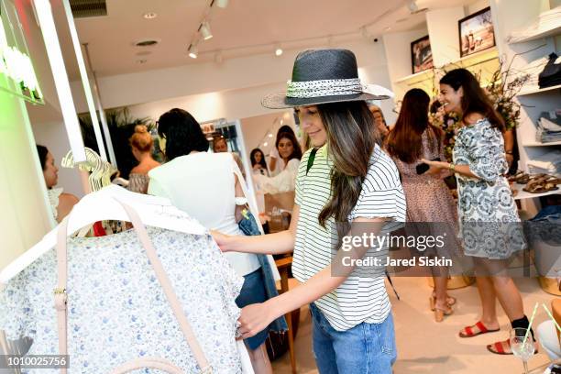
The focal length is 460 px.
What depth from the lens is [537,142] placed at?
3865 mm

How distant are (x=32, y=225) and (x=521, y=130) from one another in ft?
12.7

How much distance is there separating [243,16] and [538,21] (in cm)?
273

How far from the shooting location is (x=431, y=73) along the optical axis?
658 cm

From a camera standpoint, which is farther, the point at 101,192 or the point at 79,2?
the point at 79,2

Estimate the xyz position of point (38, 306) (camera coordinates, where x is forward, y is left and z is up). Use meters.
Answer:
(0.96, 0.51, -0.25)

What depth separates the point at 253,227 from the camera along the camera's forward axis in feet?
7.46

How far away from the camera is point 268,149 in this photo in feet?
22.3

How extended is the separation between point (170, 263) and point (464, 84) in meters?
2.23

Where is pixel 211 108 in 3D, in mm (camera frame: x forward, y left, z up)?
(7324, 1106, 1252)

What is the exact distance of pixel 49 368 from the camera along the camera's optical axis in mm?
936

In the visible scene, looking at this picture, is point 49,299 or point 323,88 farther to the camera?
point 323,88

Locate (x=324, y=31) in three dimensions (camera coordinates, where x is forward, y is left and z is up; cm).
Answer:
(638, -61, 216)

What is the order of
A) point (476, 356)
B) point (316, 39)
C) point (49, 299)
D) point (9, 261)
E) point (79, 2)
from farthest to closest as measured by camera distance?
point (316, 39) > point (79, 2) > point (476, 356) > point (9, 261) > point (49, 299)

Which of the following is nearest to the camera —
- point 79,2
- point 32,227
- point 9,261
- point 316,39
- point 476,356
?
point 9,261

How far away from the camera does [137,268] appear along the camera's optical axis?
1.02 meters

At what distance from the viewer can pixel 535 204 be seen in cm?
441

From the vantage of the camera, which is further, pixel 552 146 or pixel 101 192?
pixel 552 146

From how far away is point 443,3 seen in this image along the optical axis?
6.04 meters

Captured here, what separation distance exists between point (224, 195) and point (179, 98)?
206 inches

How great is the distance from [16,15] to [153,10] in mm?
2058

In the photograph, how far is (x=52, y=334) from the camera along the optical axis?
959 mm

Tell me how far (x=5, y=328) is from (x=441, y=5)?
21.5ft
